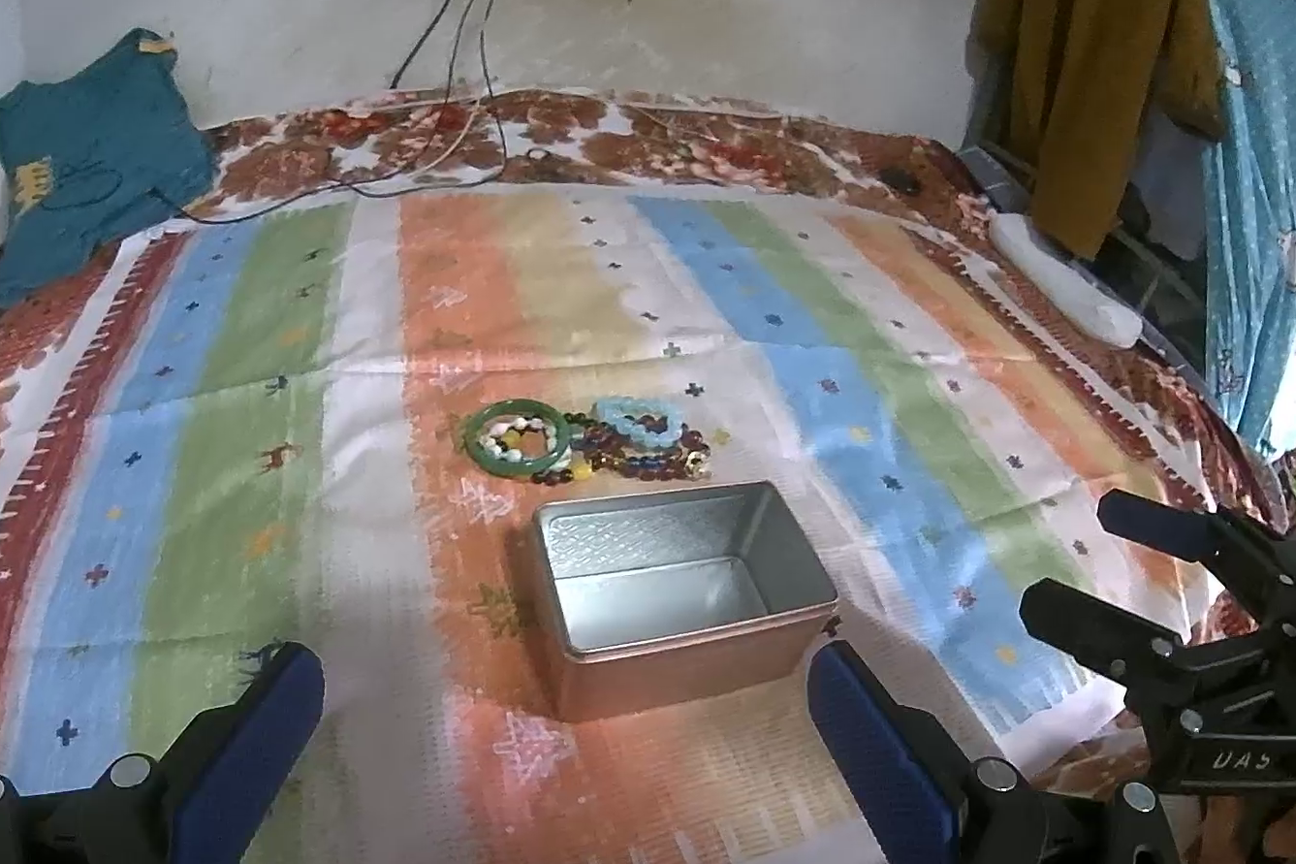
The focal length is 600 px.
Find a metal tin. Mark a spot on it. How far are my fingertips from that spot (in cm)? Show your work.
Where the fingertips would meet: at (565, 638), depth ≈ 13.1 cm
Metal tin: at (681, 594), depth ≈ 34.0 cm
Forward = object depth − fingertip depth = 34.0 − 13.1 = 20.9 cm
Right of the fingertips ≈ 6.8 cm
Down from the fingertips ≈ 3.0 cm
Total distance = √(forward² + right² + down²) = √(20.9² + 6.8² + 3.0²) = 22.2 cm
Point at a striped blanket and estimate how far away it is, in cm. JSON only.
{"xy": [229, 467], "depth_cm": 37.5}
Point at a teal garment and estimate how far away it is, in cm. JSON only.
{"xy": [110, 139], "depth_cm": 62.9}
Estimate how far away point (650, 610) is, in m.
0.330
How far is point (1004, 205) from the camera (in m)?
0.938
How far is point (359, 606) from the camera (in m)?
0.311
